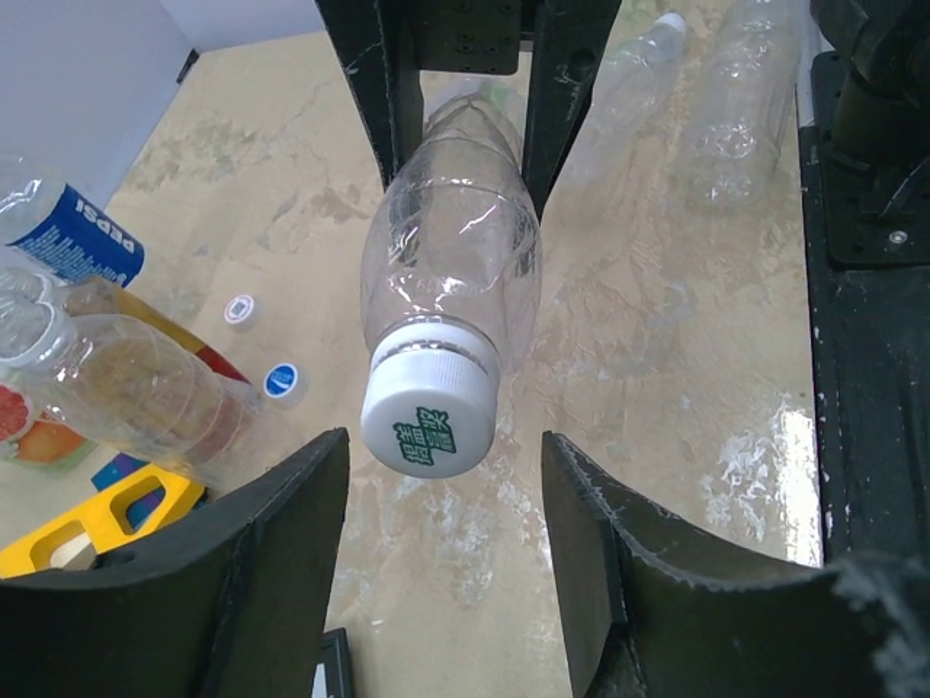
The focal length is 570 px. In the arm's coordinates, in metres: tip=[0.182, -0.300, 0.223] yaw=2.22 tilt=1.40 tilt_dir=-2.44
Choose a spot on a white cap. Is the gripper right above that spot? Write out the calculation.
White cap: at (430, 396)
Where the gripper would land: (443, 447)
Error right in the picture ~ 0.009 m, after correcting for the viewing angle (in raw pixels, the point is left of the landing spot)
Error up in the picture ~ -0.003 m
Picture right, in the arm's axes = (cos(yaw), sin(yaw)) = (cos(2.22), sin(2.22)) = (-0.605, 0.797)
Picture up, in the arm's axes = (-sin(yaw), cos(yaw)) = (-0.797, -0.605)
Move = error right * picture right + error up * picture up = 0.009 * (-0.605, 0.797) + (-0.003) * (-0.797, -0.605) = (-0.003, 0.009) m
Target = tip + move = (0.182, -0.300) + (-0.003, 0.009) = (0.179, -0.291) m
Distance to move = sqrt((-0.003)**2 + 0.009**2) = 0.009 m
Lined up (within 0.02 m)? 0.009 < 0.02, so yes
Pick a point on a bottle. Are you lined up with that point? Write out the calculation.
Bottle: at (451, 261)
Where the gripper would land: (443, 447)
Error right in the picture ~ 0.011 m
Error up in the picture ~ 0.038 m
Picture right, in the arm's axes = (cos(yaw), sin(yaw)) = (cos(2.22), sin(2.22)) = (-0.605, 0.797)
Picture up, in the arm's axes = (-sin(yaw), cos(yaw)) = (-0.797, -0.605)
Move = error right * picture right + error up * picture up = 0.011 * (-0.605, 0.797) + 0.038 * (-0.797, -0.605) = (-0.037, -0.014) m
Target = tip + move = (0.182, -0.300) + (-0.037, -0.014) = (0.145, -0.314) m
Distance to move = sqrt((-0.037)**2 + (-0.014)**2) = 0.040 m
Lined up (within 0.02 m)? 0.040 >= 0.02, so no
